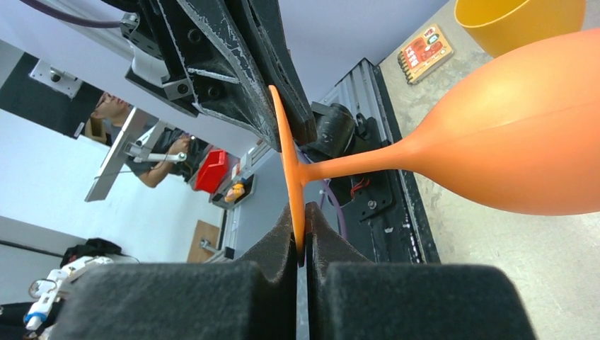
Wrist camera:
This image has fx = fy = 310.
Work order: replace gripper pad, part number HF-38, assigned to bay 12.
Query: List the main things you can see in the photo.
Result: Orange balloon-like object, black robot arm, yellow container, small notepad-like item, red bin, person
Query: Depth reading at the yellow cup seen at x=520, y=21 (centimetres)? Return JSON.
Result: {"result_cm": 23.2}
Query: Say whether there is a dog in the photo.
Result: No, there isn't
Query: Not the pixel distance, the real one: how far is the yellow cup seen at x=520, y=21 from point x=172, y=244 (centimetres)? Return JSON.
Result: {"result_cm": 306.3}
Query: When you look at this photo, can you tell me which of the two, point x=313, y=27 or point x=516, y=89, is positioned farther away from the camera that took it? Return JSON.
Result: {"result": "point x=313, y=27"}
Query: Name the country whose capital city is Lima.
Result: Peru
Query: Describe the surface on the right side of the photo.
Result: It is a pale, speckled tabletop or worktop.
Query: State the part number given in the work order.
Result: The part number in the work order is HF-38.
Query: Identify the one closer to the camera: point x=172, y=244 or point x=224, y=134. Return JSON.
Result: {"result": "point x=224, y=134"}
